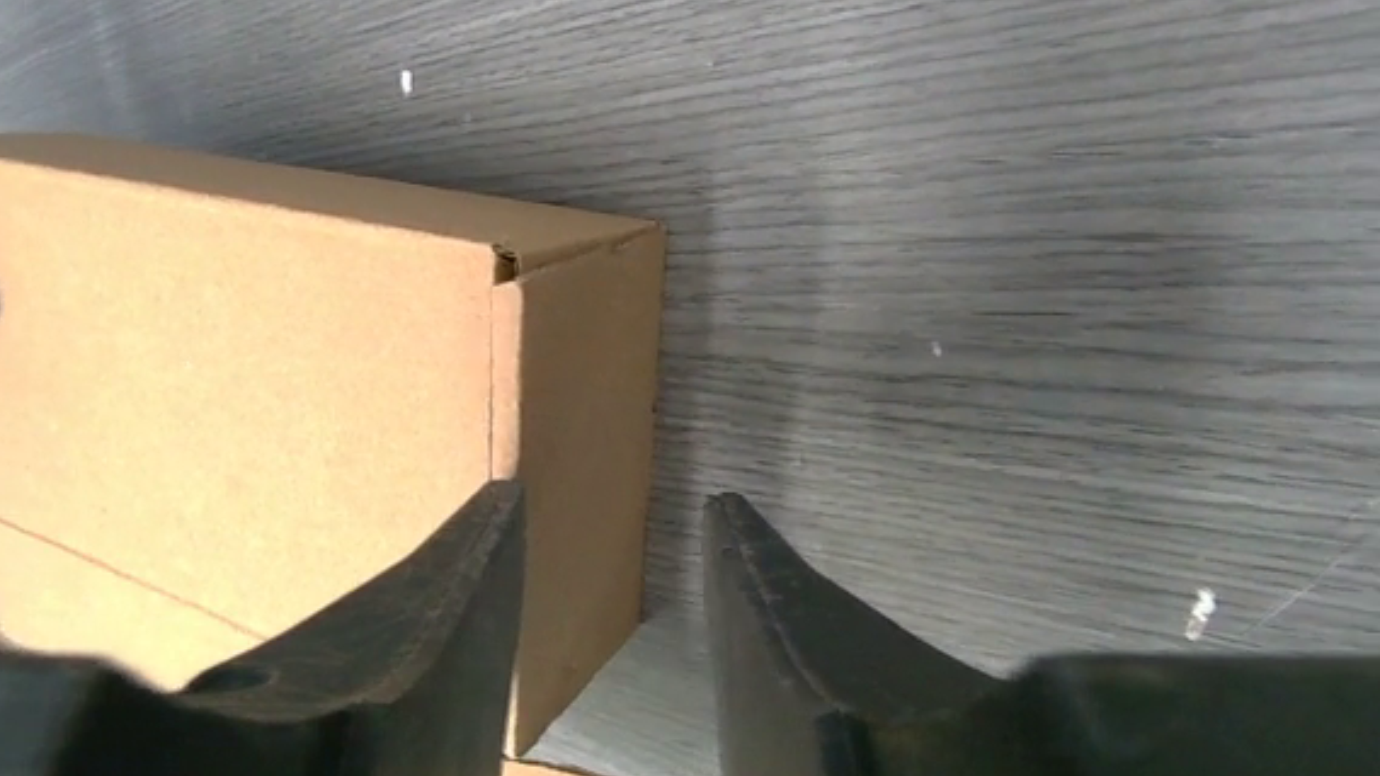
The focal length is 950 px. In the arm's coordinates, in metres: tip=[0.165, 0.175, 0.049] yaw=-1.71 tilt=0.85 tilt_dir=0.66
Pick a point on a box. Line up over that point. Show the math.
Box: pixel (246, 374)
Where the gripper would land: (752, 440)
Offset right in the image: about -0.069 m
Offset up in the image: about 0.014 m
Image right, in the arm's axes = (cos(yaw), sin(yaw)) = (cos(-1.71), sin(-1.71)) = (-0.139, -0.990)
Image up, in the arm's axes = (-sin(yaw), cos(yaw)) = (0.990, -0.139)
Move = offset right * image right + offset up * image up = -0.069 * (-0.139, -0.990) + 0.014 * (0.990, -0.139) = (0.023, 0.066) m
Goal = tip + move = (0.165, 0.175) + (0.023, 0.066) = (0.188, 0.241) m
Length of the move = sqrt(0.023^2 + 0.066^2) = 0.070 m
Lined up before the move (within 0.02 m)? 0.070 >= 0.02, so no
